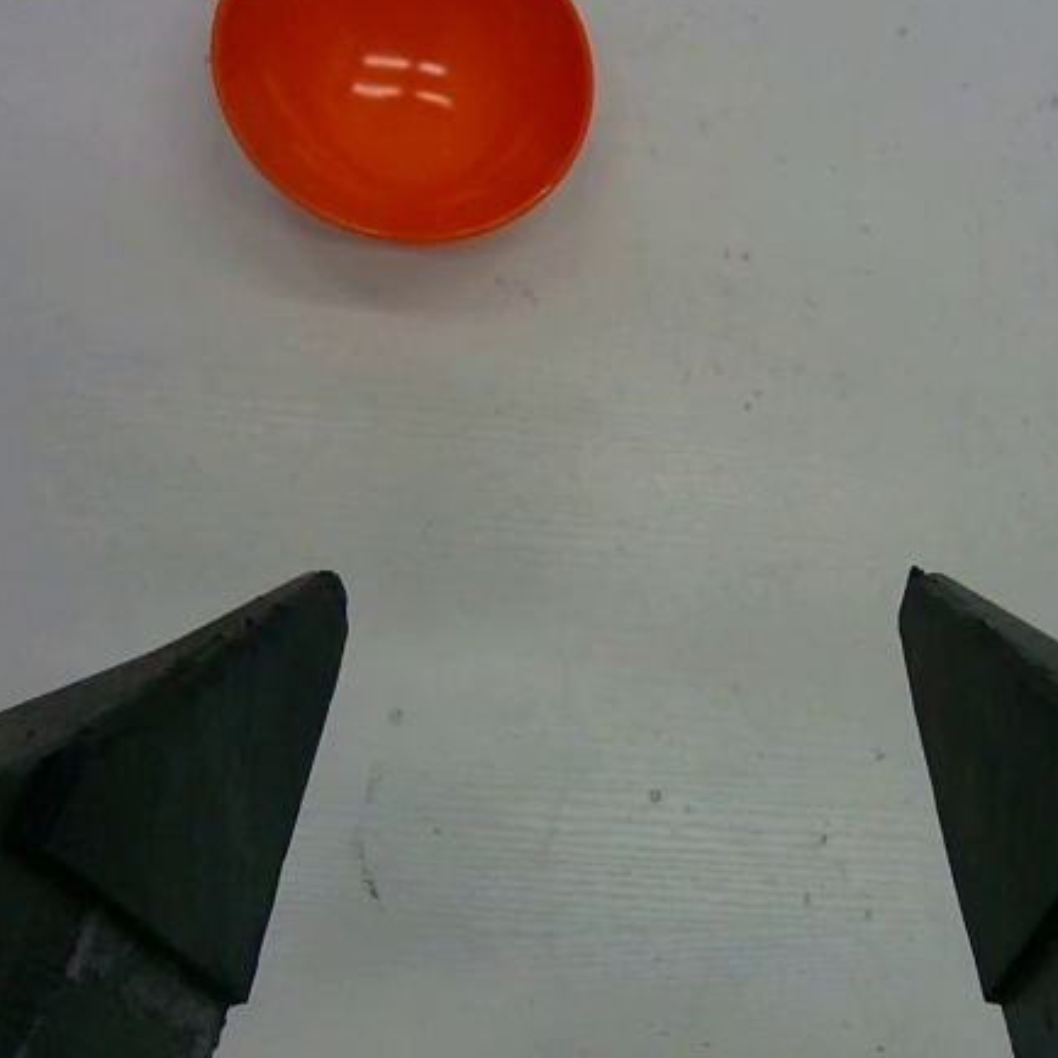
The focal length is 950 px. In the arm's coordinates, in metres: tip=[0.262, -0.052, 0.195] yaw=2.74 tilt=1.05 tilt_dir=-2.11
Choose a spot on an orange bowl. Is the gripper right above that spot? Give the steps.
Orange bowl: pixel (403, 52)
Spot straight below the gripper: (509, 651)
Error right in the image ≈ -0.044 m
Error up in the image ≈ 0.195 m
Image right, in the arm's axes = (cos(yaw), sin(yaw)) = (cos(2.74), sin(2.74)) = (-0.920, 0.391)
Image up, in the arm's axes = (-sin(yaw), cos(yaw)) = (-0.391, -0.920)
Move = error right · image right + error up · image up = -0.044 · (-0.920, 0.391) + 0.195 · (-0.391, -0.920) = (-0.036, -0.197) m
Target = tip + move = (0.262, -0.052) + (-0.036, -0.197) = (0.226, -0.249) m
Distance to move = √((-0.036)² + (-0.197)²) = 0.200 m
Lined up (within 0.02 m)? 0.200 ≥ 0.02, so no
